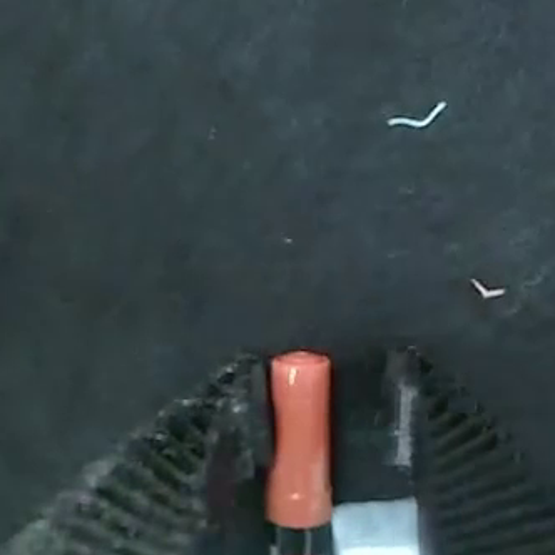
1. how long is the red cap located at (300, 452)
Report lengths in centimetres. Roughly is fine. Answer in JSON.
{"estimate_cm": 3}
